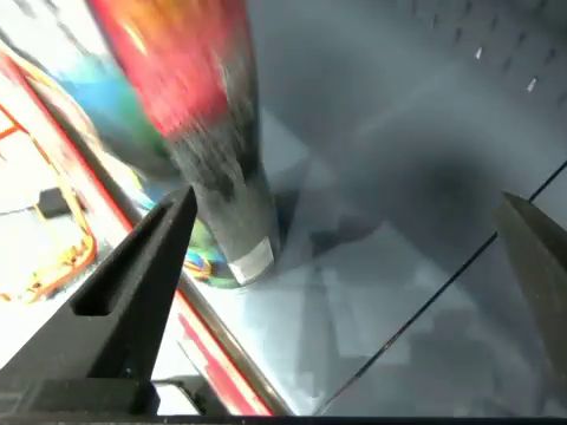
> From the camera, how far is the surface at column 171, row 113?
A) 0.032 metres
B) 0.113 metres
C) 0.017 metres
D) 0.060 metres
B
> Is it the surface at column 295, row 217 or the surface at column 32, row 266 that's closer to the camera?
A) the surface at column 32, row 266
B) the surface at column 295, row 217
B
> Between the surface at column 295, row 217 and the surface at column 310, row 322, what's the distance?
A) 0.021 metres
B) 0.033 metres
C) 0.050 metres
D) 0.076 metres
D
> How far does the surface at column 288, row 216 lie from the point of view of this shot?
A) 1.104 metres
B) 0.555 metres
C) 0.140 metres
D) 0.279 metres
D
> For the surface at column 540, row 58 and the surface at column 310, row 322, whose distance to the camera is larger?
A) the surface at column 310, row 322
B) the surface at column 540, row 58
B
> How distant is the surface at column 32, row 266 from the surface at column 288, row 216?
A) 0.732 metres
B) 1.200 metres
B
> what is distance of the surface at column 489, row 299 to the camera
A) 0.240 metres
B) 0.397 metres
A
